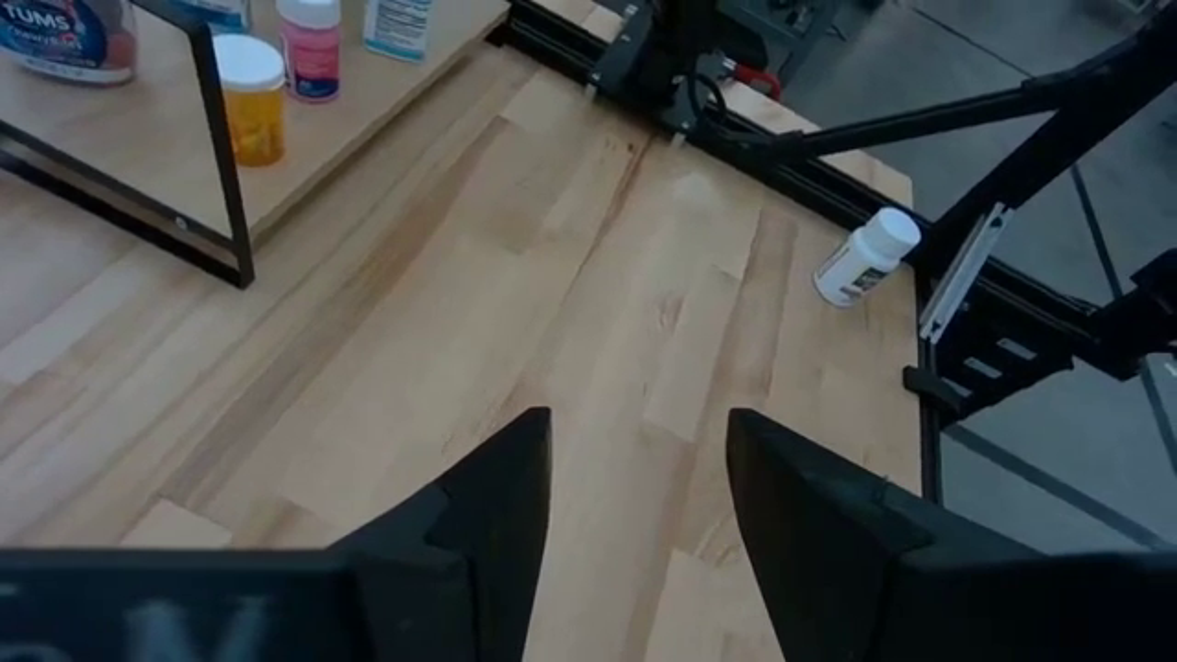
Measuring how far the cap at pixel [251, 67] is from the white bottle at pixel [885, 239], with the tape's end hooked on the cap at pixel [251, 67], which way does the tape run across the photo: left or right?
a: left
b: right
b: right
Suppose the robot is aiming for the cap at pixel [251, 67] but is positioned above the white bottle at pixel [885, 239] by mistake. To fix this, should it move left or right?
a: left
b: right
a: left
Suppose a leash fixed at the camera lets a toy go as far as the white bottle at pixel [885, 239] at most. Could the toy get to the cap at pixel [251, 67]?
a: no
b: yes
b: yes
